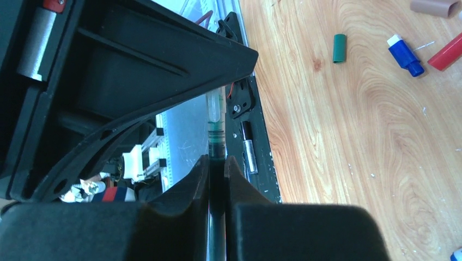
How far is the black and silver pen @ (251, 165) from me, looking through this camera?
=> 15.4 inches.
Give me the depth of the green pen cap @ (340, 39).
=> 10.1 inches.
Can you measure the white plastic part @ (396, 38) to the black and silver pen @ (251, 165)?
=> 10.1 inches.
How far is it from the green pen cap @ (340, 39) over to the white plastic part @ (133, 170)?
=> 37.1 inches.
